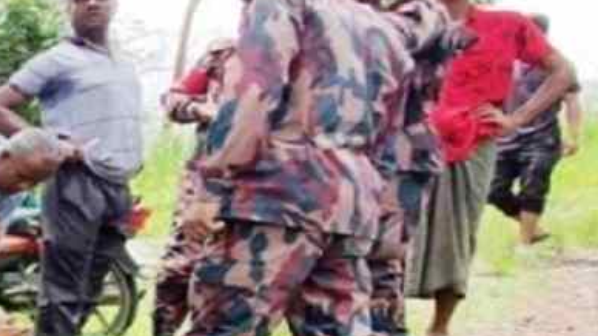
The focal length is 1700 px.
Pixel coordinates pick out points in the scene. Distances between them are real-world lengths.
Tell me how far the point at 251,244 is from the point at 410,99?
3.37 feet

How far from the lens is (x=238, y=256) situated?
3.45 metres

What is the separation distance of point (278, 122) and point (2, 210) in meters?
1.06

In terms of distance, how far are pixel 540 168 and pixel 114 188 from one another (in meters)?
4.32

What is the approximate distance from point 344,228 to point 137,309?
3.16 metres

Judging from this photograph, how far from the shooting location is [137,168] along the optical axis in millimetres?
4982

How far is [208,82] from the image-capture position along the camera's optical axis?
16.3ft

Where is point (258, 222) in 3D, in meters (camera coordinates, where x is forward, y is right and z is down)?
(3.45, -0.08, 0.11)

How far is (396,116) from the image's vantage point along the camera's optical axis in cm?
400

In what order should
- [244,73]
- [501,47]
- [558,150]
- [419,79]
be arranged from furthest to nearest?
[558,150] > [501,47] > [419,79] > [244,73]

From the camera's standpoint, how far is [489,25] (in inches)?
201

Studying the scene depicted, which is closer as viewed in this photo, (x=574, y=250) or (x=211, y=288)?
(x=211, y=288)

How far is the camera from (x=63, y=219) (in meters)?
4.68

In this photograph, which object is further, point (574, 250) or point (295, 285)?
point (574, 250)

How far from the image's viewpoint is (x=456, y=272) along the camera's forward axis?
5.12 m

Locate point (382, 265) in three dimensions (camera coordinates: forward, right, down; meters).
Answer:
(4.35, 0.22, 0.25)

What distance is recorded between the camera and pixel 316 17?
352cm

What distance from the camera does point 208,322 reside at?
11.4ft

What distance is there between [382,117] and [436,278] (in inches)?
59.5

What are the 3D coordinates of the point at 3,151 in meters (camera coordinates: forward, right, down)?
(4.21, -0.74, -0.04)

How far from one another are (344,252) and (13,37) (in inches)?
383

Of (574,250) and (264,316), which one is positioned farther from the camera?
(574,250)

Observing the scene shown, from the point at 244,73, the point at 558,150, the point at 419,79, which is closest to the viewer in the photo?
the point at 244,73
